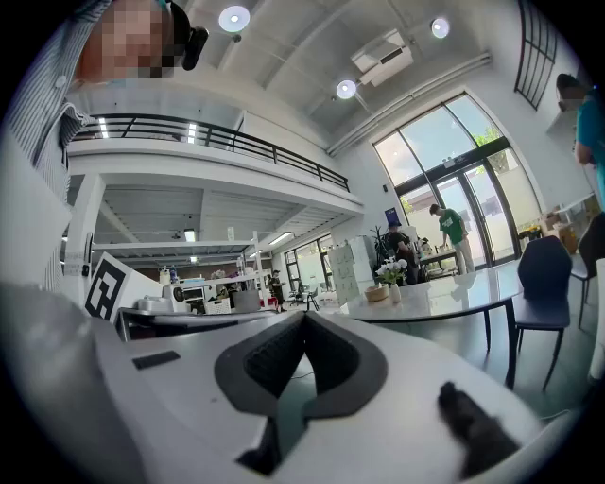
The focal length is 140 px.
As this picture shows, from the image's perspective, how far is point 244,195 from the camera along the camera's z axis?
2581 millimetres

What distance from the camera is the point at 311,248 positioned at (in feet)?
19.37

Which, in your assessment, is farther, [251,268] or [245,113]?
[245,113]

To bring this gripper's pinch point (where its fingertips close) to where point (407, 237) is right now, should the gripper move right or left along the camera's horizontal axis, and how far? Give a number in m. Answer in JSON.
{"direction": "right", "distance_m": 2.476}

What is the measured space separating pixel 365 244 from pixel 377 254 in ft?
1.40

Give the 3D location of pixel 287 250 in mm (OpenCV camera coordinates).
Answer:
(-678, 375, 5998)

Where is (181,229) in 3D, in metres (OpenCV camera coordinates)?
(-3.099, -0.305, 2.986)

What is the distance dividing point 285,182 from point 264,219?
1610mm

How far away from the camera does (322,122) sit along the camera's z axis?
13.686 ft

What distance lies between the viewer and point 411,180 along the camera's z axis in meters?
3.21

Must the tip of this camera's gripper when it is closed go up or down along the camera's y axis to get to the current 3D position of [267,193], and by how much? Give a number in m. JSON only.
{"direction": "up", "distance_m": 0.853}

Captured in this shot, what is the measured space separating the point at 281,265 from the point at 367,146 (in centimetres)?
538.1

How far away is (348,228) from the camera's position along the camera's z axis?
4527 millimetres

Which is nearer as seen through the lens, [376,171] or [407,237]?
[407,237]

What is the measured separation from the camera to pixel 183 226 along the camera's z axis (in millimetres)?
2895

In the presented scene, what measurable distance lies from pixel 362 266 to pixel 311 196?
2293 mm

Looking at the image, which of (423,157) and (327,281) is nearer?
(423,157)

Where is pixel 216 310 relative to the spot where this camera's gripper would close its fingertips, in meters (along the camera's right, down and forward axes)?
(-0.878, 0.646, 1.120)

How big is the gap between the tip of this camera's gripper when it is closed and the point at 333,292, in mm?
5385

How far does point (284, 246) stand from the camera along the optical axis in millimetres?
5996

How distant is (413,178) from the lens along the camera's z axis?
10.391 feet

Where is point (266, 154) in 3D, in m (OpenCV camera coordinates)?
(-0.786, -1.806, 2.661)

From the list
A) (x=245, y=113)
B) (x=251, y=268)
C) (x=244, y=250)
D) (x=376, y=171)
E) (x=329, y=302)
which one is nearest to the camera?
(x=251, y=268)

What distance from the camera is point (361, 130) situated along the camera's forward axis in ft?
11.87

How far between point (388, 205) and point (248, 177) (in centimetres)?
352.9

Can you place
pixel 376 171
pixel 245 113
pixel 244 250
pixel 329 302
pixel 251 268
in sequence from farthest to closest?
pixel 329 302, pixel 376 171, pixel 245 113, pixel 244 250, pixel 251 268

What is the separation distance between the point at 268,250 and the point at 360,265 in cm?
371.6
